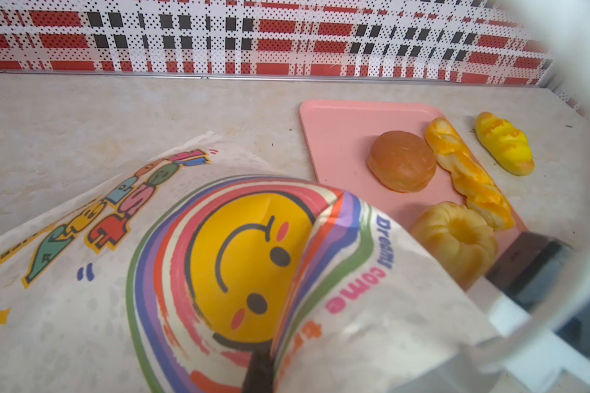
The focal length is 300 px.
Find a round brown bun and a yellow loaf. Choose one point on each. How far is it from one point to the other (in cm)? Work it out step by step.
Round brown bun: at (401, 159), depth: about 40.3 cm
Yellow loaf: at (473, 182), depth: about 42.0 cm
Difference in the image plane: about 11.1 cm
Depth difference = 42.0 - 40.3 = 1.7 cm
Total distance = sqrt(difference in the image plane^2 + depth difference^2) = sqrt(11.1^2 + 1.7^2) = 11.2 cm
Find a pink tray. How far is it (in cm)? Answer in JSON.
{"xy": [342, 126], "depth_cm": 50.2}
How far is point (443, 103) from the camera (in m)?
0.592
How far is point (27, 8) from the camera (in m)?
0.462
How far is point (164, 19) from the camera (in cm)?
51.6
